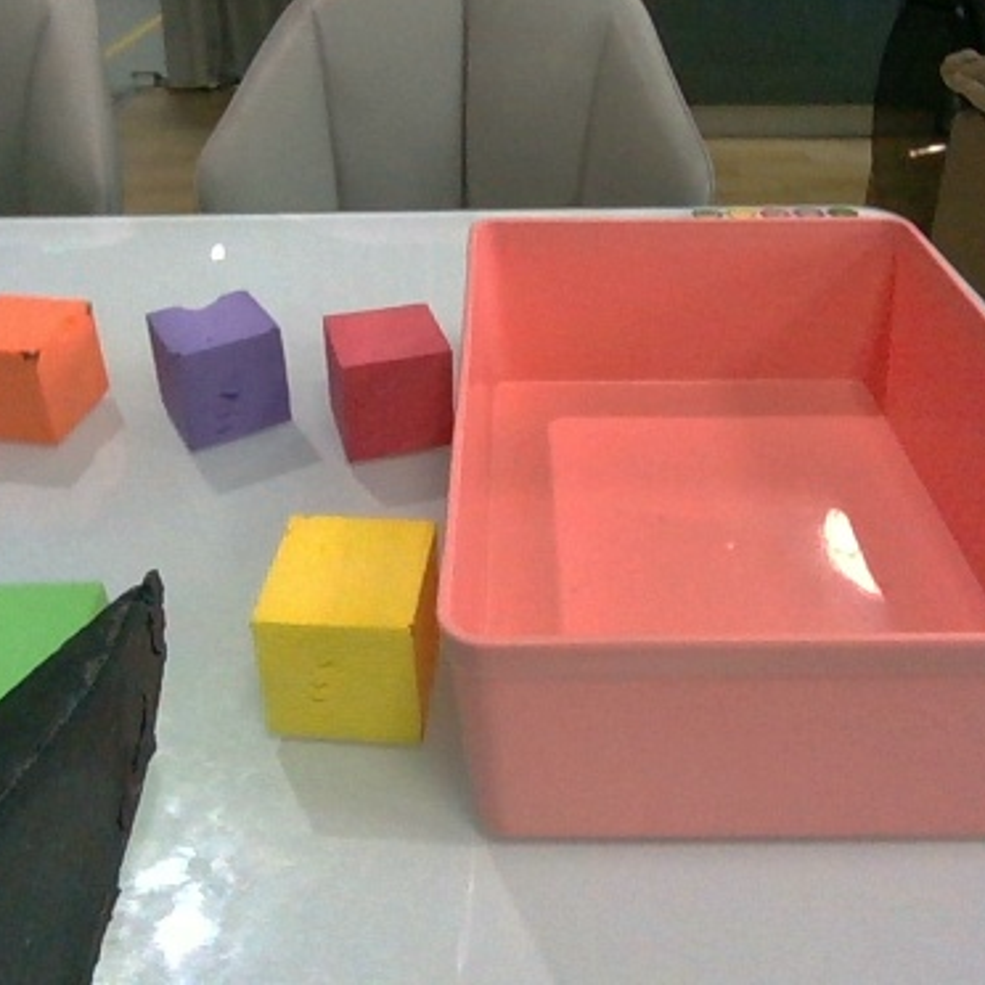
If someone denied that the purple cube at (221, 369) is nearer the camera than the block at (345, 612), would they be wrong or right? right
If this photo were flipped upside down, would the purple cube at (221, 369) appear above the block at (345, 612)? no
If you covered the left half of this photo with your hand, would most of the purple cube at (221, 369) still be visible? no
Which would a lidar pulse from the camera bounce back from sooner: the purple cube at (221, 369) or the block at (345, 612)? the block
